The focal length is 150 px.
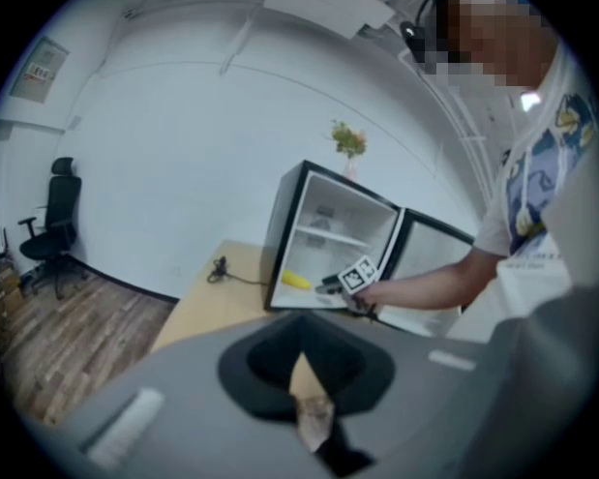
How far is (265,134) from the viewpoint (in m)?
0.911

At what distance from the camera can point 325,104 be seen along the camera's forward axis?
3.079ft

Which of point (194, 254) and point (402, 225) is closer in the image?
point (402, 225)

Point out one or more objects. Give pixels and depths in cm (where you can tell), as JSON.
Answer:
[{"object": "office chair", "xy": [51, 224]}, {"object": "fridge", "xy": [284, 234], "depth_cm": 38.7}, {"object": "corn", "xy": [296, 281], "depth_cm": 57.1}]

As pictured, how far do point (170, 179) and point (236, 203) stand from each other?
55.4 centimetres

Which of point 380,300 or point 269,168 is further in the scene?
point 269,168

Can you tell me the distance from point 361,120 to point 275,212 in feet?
4.126

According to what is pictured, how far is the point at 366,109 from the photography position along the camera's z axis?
1022 millimetres

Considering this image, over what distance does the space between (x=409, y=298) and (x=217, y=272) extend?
2.240 ft

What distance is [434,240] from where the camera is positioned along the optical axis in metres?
0.413

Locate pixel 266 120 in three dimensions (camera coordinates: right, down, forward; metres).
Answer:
(-0.241, -0.876, 0.883)

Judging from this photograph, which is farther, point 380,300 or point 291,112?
point 291,112

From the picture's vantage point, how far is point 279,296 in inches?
19.41

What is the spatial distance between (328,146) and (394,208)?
2.812 ft

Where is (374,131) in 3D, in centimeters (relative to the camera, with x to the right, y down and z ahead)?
(71.2, -102.4, 109.8)

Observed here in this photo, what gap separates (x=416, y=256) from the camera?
1.459 feet

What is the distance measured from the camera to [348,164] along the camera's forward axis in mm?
542

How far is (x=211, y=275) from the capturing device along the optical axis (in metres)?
0.542
